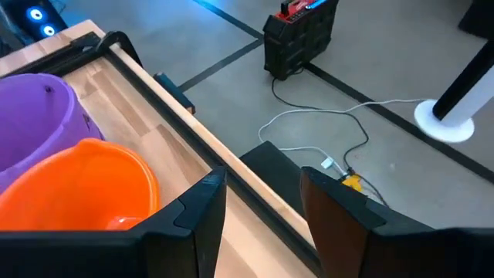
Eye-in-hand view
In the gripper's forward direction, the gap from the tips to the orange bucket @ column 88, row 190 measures 167 mm.
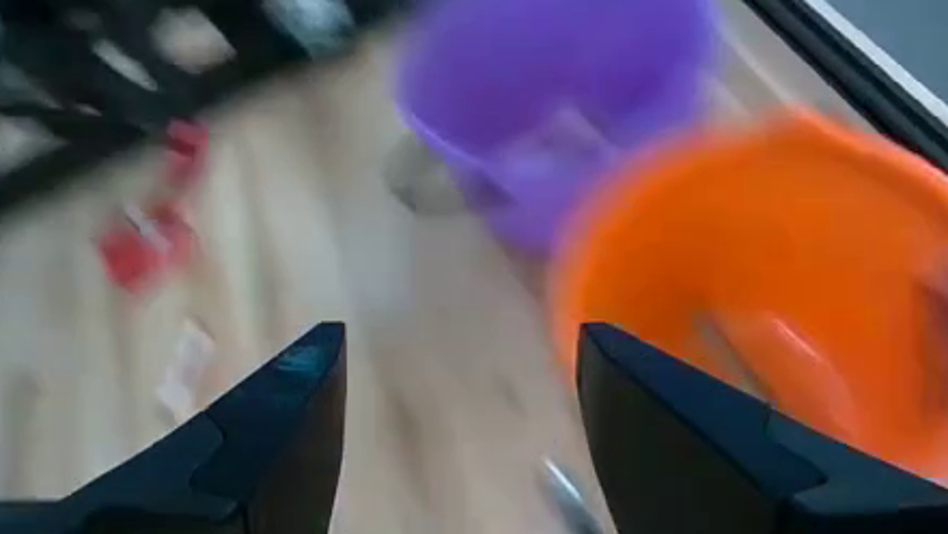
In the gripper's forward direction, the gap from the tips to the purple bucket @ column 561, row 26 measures 394 mm.
